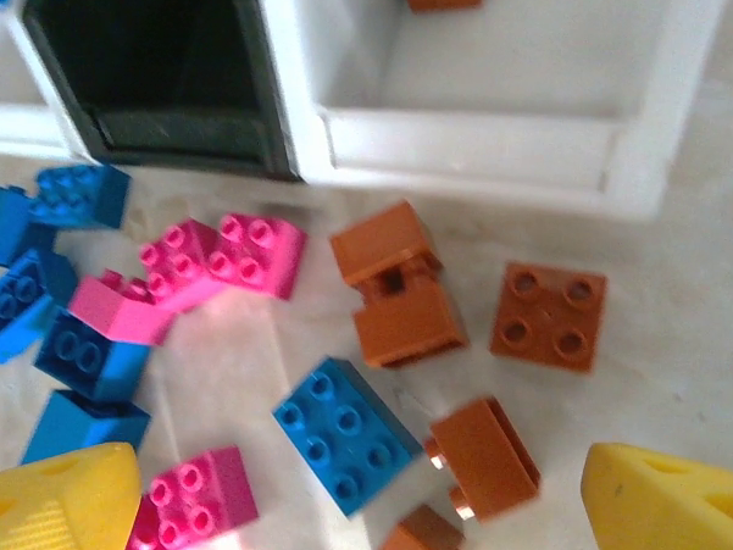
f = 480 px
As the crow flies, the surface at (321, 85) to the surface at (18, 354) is 23.3cm.
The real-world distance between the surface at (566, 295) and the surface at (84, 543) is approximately 13.4cm.
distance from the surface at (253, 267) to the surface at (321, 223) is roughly 3.7cm
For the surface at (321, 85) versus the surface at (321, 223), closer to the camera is the surface at (321, 85).
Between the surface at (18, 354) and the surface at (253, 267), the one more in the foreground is the surface at (253, 267).
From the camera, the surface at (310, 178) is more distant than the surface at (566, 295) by 3.6cm.
